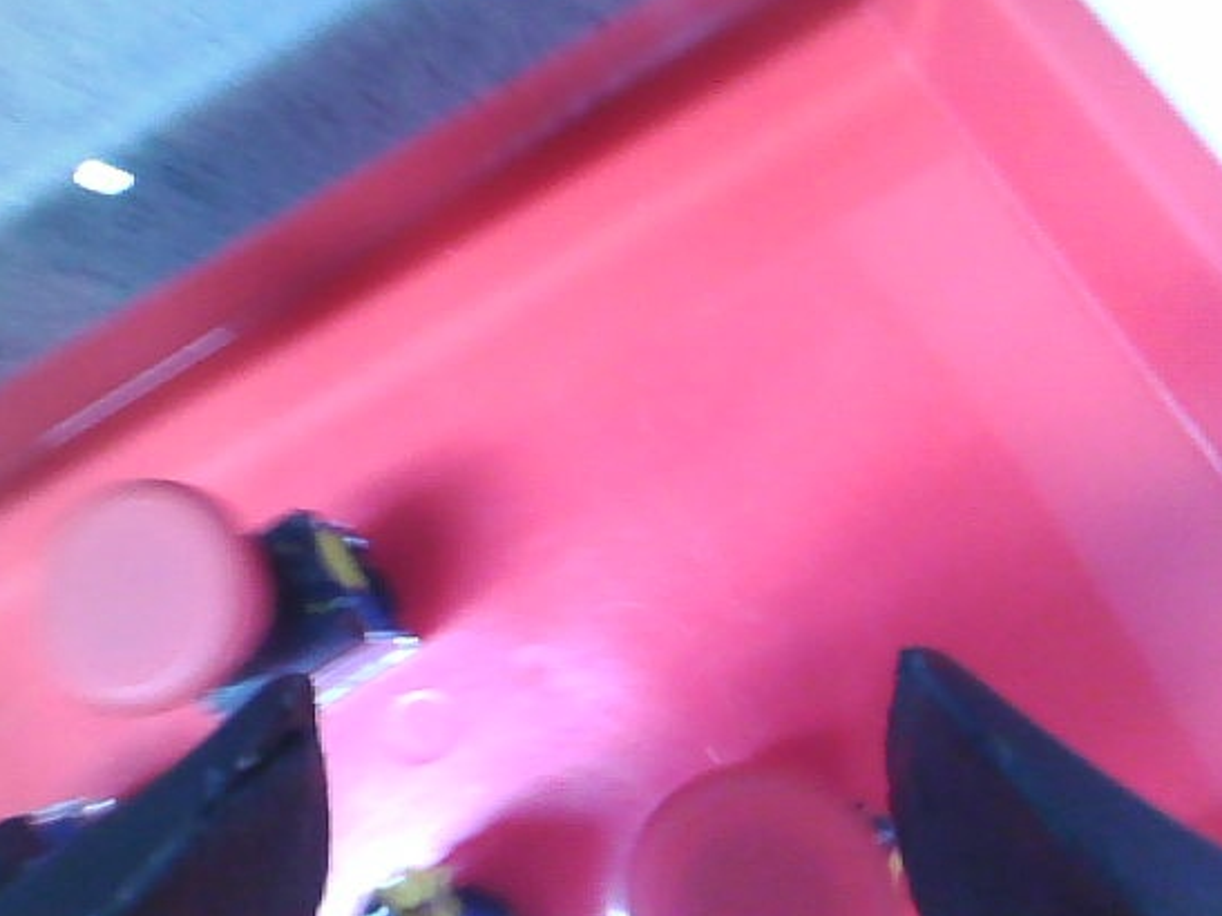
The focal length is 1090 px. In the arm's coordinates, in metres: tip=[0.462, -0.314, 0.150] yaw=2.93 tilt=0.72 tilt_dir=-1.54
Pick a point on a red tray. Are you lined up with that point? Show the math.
Red tray: at (783, 340)
Where the gripper would land, going straight down: (677, 762)
Gap right in the image: about 0.018 m
Gap up in the image: about 0.092 m
Image right, in the arm's axes = (cos(yaw), sin(yaw)) = (cos(2.93), sin(2.93)) = (-0.978, 0.210)
Image up, in the arm's axes = (-sin(yaw), cos(yaw)) = (-0.210, -0.978)
Move = gap right * image right + gap up * image up = 0.018 * (-0.978, 0.210) + 0.092 * (-0.210, -0.978) = (-0.037, -0.086) m
Goal = tip + move = (0.462, -0.314) + (-0.037, -0.086) = (0.425, -0.400) m
Distance to move = sqrt((-0.037)^2 + (-0.086)^2) = 0.094 m
Lined up (within 0.02 m)? 0.094 >= 0.02, so no
